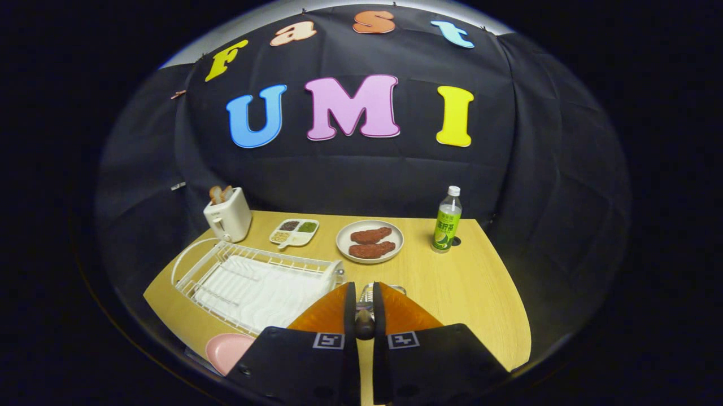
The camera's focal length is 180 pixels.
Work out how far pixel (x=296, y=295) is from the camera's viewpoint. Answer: Pixel (x=296, y=295) appears at a camera distance of 34.9 cm.
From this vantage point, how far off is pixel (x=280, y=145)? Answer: The range from the camera to pixel (x=280, y=145) is 65.2 cm.
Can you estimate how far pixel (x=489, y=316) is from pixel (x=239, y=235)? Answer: As the crow flies, pixel (x=239, y=235) to pixel (x=489, y=316) is 76.6 cm.
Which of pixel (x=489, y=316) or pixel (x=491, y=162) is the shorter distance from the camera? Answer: Of pixel (x=489, y=316) and pixel (x=491, y=162), the camera is closer to pixel (x=489, y=316).
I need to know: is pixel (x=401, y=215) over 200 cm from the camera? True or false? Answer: false
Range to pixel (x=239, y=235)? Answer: In camera coordinates, pixel (x=239, y=235) has a depth of 52.8 cm.
